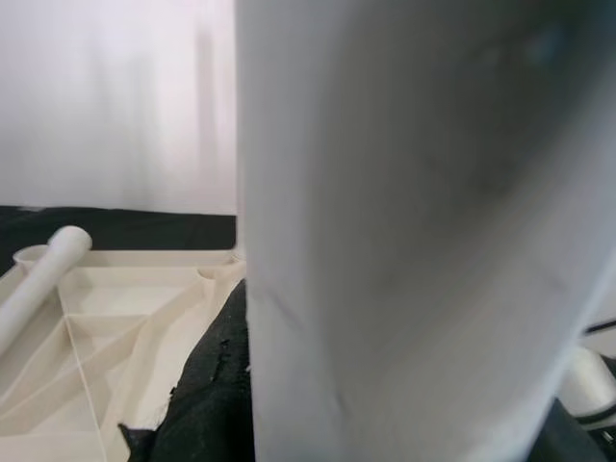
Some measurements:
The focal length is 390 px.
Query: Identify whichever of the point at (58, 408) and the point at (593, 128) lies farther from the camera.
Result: The point at (58, 408).
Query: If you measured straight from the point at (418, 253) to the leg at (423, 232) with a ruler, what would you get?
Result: ~6 mm.
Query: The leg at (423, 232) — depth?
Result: ~101 mm.
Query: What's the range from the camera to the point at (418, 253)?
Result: ~100 mm.
